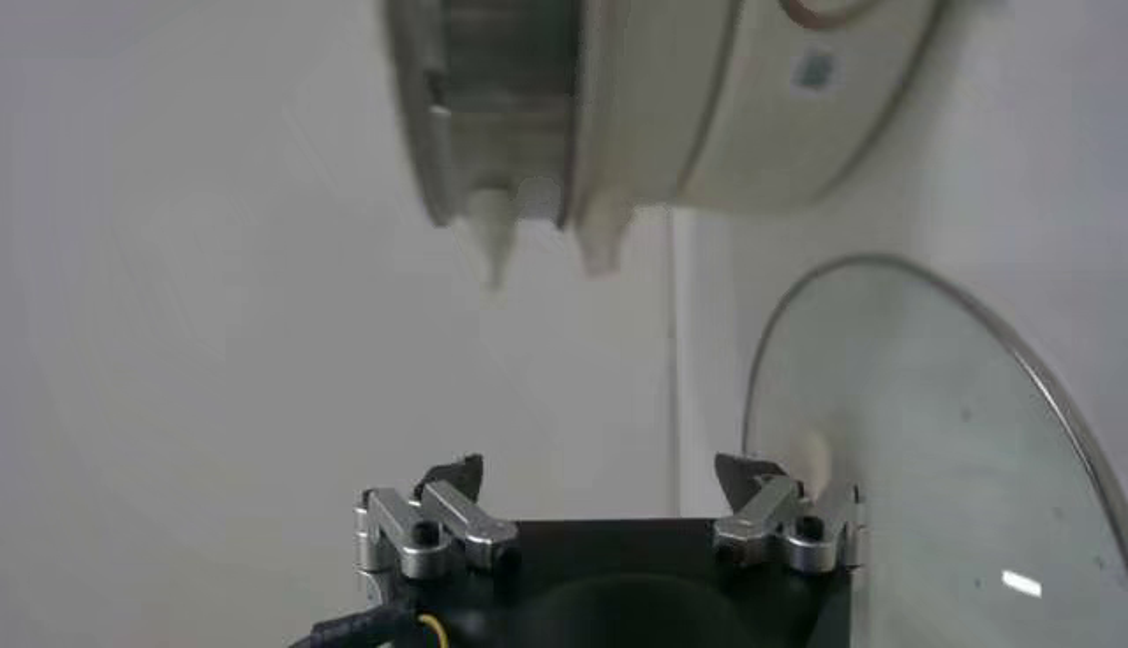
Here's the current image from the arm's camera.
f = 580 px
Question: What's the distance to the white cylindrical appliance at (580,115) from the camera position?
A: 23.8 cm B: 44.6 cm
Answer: A: 23.8 cm

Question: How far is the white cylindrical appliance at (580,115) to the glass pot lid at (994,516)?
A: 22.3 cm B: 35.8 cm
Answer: A: 22.3 cm

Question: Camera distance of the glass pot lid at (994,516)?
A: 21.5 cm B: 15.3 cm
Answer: A: 21.5 cm

